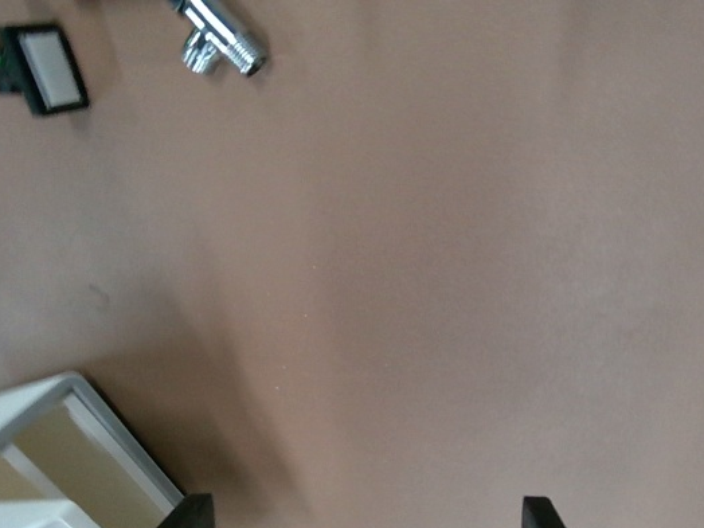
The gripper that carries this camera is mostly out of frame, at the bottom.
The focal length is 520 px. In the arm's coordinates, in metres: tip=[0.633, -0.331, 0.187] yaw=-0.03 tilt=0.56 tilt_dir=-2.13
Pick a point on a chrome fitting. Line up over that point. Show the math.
Chrome fitting: at (219, 34)
Spot straight below the gripper: (475, 269)
Error right in the picture ≈ -0.140 m
Error up in the picture ≈ 0.128 m
Picture right, in the arm's axes = (cos(yaw), sin(yaw)) = (cos(-0.03), sin(-0.03)) = (1.000, -0.030)
Picture up, in the arm's axes = (-sin(yaw), cos(yaw)) = (0.030, 1.000)
Move = error right × picture right + error up × picture up = -0.140 × (1.000, -0.030) + 0.128 × (0.030, 1.000) = (-0.136, 0.132) m
New position = tip + move = (0.633, -0.331) + (-0.136, 0.132) = (0.497, -0.199) m
Distance to move = √((-0.136)² + 0.132²) = 0.190 m
Lined up before moving (within 0.02 m)? 0.190 ≥ 0.02, so no
